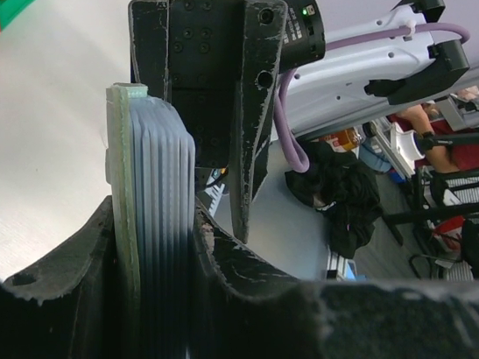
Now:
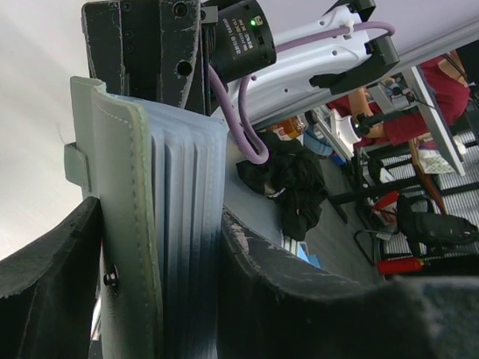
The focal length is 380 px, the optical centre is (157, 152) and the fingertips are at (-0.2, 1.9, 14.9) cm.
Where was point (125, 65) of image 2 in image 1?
[169, 68]
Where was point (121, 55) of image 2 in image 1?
[165, 58]
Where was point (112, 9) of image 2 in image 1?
[160, 8]
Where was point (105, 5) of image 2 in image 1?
[153, 4]
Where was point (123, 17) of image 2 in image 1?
[175, 17]
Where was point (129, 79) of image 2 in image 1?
[171, 84]
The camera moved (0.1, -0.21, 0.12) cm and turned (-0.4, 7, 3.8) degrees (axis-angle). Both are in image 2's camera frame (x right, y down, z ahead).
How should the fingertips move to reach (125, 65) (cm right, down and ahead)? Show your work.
Same point in image 1: (169, 68)
Lens distortion: small
Corrected for the turn = (169, 68) rotated by (0.4, -7, -3.8) degrees = (117, 66)
Parallax in x = 117 - 125 = -8 px, too small to triangulate
Estimated depth ~ 21.8 cm
Right of the camera = (x - centre x) * depth / focal length = (125 - 157) * 21.8 / 380 = -1.8 cm
Down from the camera = (y - centre y) * depth / focal length = (65 - 152) * 21.8 / 380 = -5.0 cm
From the fingertips = (right, down, depth) - fingertips = (-1.8, -5.0, 21.8) - (-0.2, 1.9, 14.9) = (-1.6, -6.9, 6.9) cm
Would closing now pinch that exact spot? no
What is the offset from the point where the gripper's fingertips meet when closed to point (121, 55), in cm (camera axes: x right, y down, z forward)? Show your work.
Same point in image 1: (165, 58)
Lens distortion: small
Corrected for the turn = (165, 58) rotated by (0.4, -7, -3.8) degrees = (112, 56)
Parallax in x = 112 - 121 = -9 px, too small to triangulate
Estimated depth ~ 20.3 cm
Right of the camera = (x - centre x) * depth / focal length = (121 - 157) * 20.3 / 380 = -1.9 cm
Down from the camera = (y - centre y) * depth / focal length = (55 - 152) * 20.3 / 380 = -5.2 cm
From the fingertips = (right, down, depth) - fingertips = (-1.9, -5.2, 20.3) - (-0.2, 1.9, 14.9) = (-1.7, -7.1, 5.4) cm
Would closing now pinch that exact spot? no
